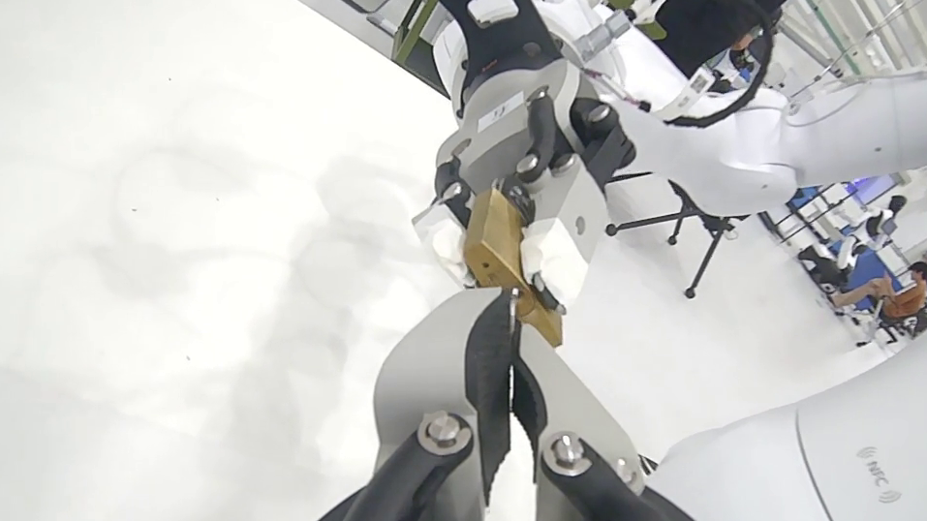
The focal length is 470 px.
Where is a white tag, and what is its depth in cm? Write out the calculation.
Position in the image: (498, 113)
Opposite edges: (477, 127), (523, 96)
Apparent span = √((523 − 477)² + (127 − 96)²) = 55 px
Real span ≈ 2.3 cm
Depth = focal length × real span / apparent span = 470 × 2.3 / 55 = 19.7 cm
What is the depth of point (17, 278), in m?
0.205
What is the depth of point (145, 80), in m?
0.314
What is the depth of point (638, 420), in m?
1.691
